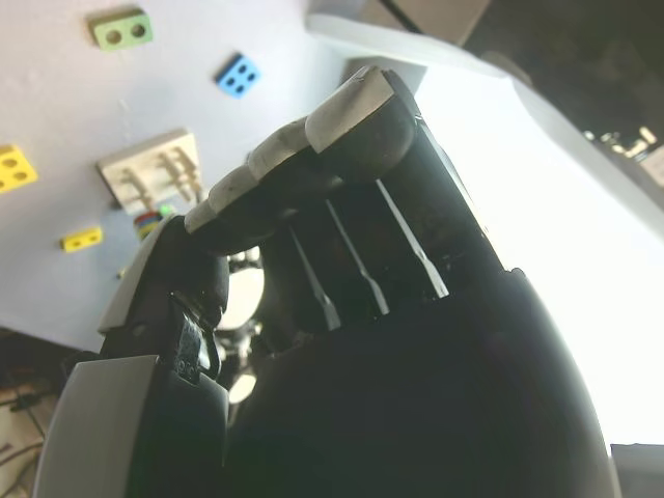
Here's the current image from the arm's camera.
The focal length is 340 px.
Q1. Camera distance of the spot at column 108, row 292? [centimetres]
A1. It's about 40.6 cm away.

